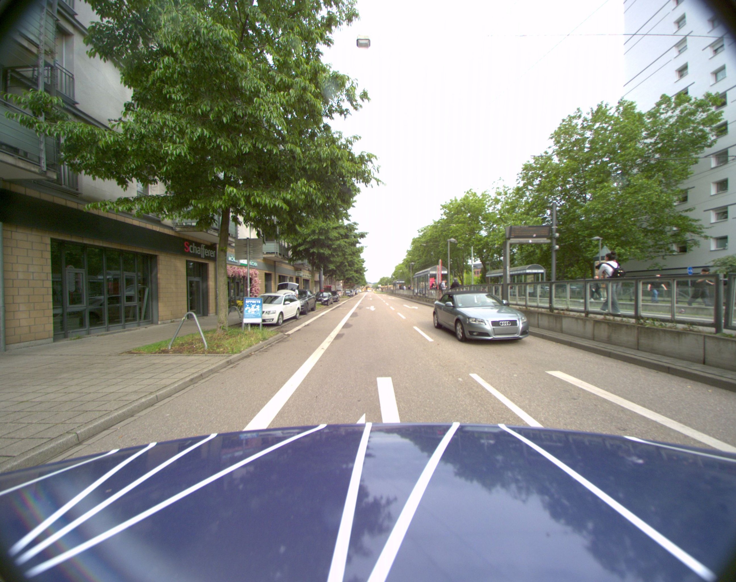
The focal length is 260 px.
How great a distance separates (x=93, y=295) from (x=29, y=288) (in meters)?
10.5

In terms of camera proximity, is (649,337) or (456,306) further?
(456,306)

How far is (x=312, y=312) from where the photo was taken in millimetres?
19592

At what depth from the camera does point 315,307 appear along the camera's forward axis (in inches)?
768

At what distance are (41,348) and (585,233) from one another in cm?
3889

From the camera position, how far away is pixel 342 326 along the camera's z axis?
1221cm

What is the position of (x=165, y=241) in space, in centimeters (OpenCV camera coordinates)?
(-882, -227, 1117)

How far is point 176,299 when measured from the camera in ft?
39.3

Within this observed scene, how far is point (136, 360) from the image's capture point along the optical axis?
243 inches

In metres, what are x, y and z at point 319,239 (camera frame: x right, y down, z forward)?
(-4.37, -4.76, 22.60)

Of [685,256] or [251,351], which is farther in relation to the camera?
[685,256]

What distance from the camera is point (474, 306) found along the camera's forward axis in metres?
8.88

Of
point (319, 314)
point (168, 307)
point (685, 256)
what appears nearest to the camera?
point (168, 307)

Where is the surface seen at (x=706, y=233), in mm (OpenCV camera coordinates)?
(34399, -6117, 26401)

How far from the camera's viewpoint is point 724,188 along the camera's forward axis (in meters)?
25.5

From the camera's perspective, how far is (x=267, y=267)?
2243 cm

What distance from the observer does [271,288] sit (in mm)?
23863

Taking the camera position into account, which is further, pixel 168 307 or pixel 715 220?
pixel 715 220

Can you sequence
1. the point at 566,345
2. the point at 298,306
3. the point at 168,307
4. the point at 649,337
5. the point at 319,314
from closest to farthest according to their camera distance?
the point at 649,337 < the point at 566,345 < the point at 168,307 < the point at 298,306 < the point at 319,314

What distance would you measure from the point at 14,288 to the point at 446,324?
1169 cm

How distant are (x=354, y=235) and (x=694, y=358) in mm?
21246

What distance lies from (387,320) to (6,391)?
37.7 ft

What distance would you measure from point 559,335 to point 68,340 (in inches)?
576
